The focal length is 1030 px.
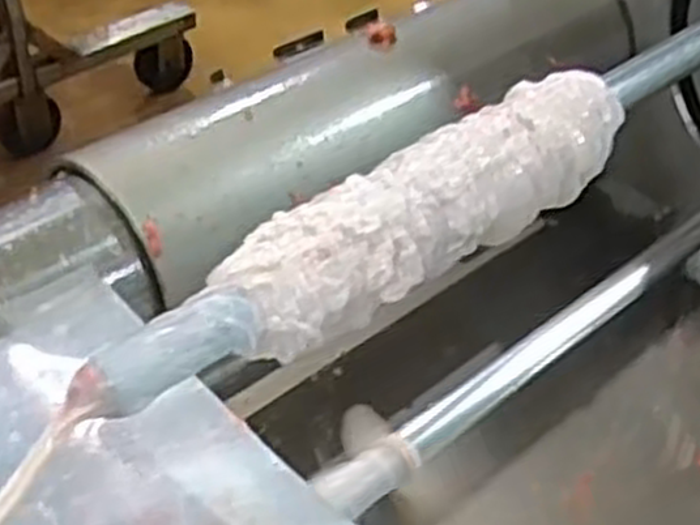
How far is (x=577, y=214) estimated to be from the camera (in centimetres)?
95.9

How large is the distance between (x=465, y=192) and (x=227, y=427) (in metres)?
0.119

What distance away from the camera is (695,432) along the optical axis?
0.737 meters

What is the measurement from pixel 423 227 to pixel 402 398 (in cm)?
43.0

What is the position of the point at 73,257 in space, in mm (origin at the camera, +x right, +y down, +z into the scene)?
(-140, -2, 530)

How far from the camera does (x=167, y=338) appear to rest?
0.306 metres

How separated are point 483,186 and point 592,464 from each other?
1.304 ft

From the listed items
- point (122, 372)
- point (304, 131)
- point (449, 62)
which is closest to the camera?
point (122, 372)

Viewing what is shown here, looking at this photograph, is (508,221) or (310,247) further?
(508,221)

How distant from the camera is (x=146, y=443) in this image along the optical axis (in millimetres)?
351

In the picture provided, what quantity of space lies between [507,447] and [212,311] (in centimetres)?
44.1

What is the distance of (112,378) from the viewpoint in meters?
0.297

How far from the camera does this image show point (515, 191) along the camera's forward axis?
385 millimetres

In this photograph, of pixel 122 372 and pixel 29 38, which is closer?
pixel 122 372

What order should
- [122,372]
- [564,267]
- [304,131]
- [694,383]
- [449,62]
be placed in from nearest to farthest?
[122,372]
[304,131]
[449,62]
[694,383]
[564,267]

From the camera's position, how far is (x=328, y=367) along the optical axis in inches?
30.35

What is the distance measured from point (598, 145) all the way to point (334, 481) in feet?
0.620

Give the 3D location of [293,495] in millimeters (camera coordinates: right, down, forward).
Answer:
(-19, 79, 346)

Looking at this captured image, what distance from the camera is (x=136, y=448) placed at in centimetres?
34.8

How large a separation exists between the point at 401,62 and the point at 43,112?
2.198 meters

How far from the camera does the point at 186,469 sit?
1.125 feet

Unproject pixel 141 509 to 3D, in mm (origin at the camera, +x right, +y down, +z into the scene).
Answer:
(-66, 78, 324)
